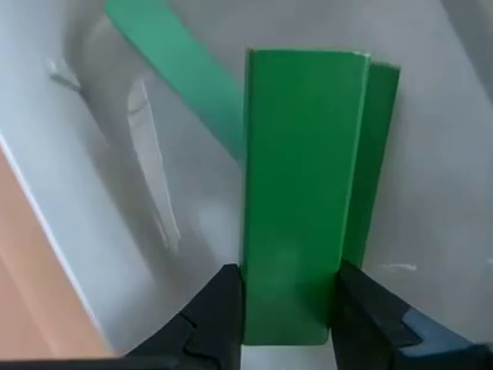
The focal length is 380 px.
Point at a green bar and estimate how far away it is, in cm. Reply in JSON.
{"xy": [305, 83], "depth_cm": 8.0}
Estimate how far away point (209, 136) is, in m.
0.14
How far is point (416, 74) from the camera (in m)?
0.13
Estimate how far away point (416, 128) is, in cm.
13.2
